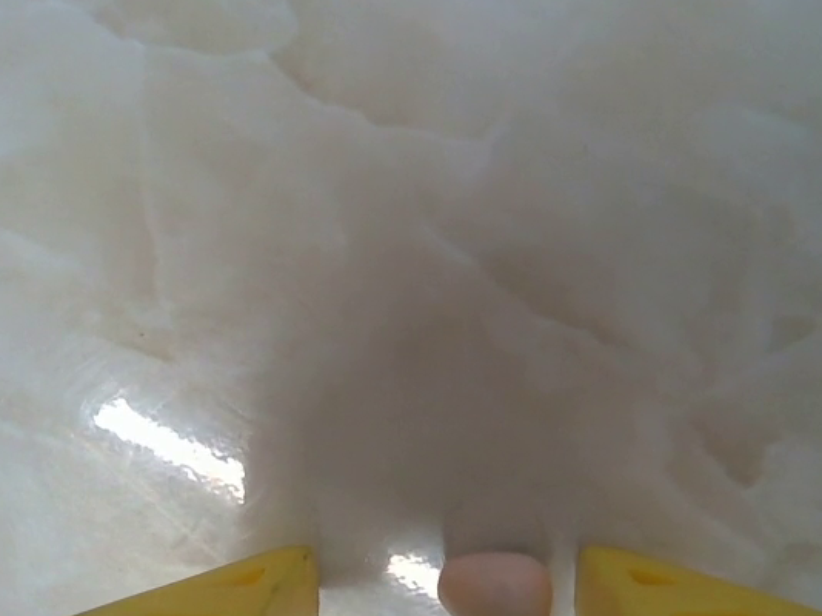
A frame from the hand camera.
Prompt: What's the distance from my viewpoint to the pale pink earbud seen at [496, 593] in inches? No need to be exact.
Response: 3 in

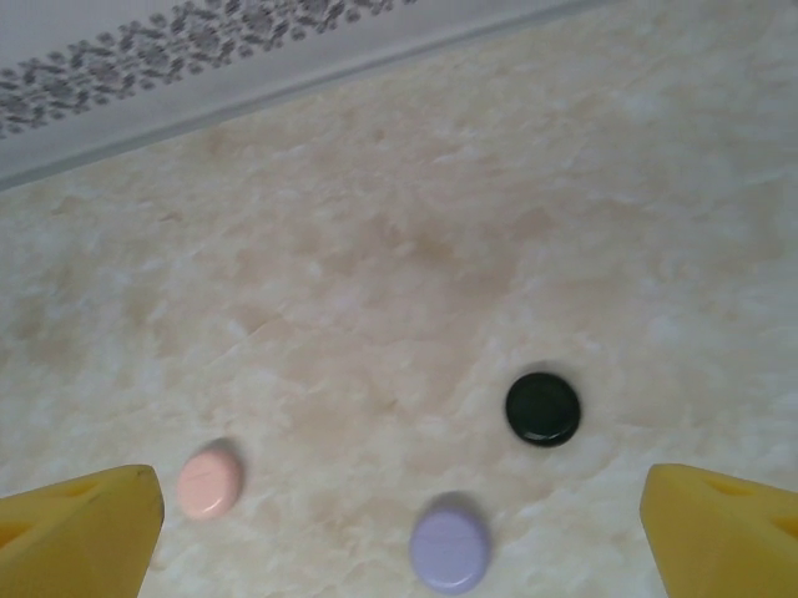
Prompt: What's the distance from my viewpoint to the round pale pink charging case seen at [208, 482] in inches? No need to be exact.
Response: 14 in

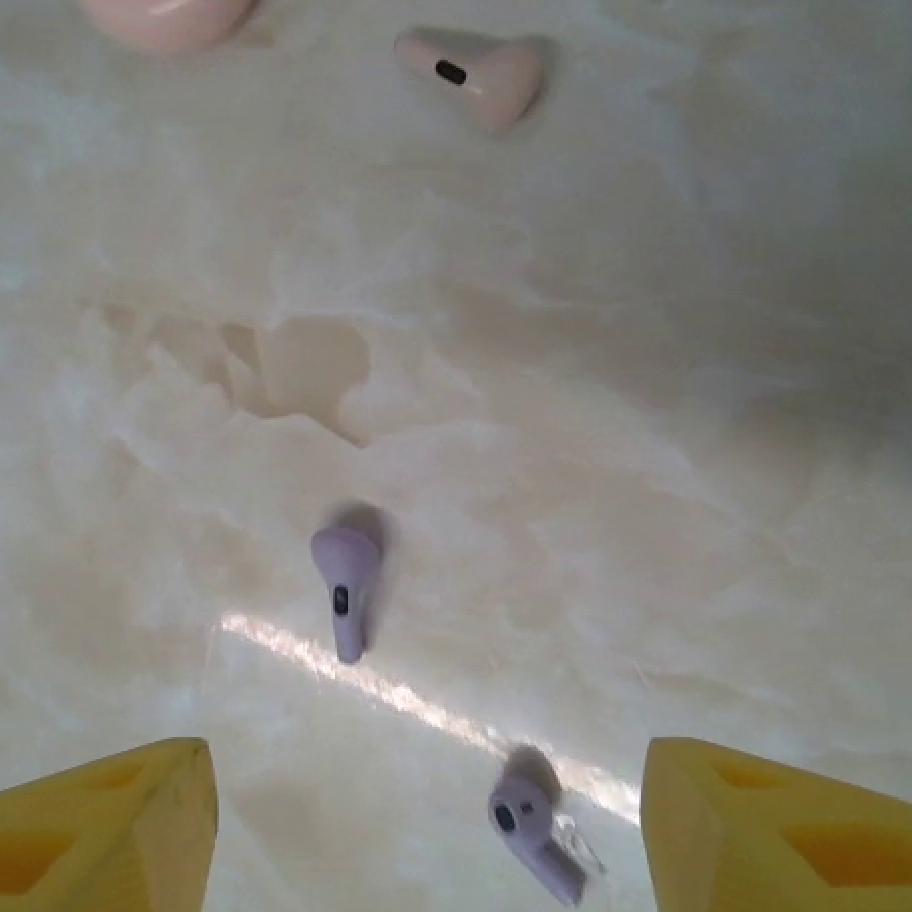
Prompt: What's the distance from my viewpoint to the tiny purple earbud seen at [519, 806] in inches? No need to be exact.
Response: 7 in

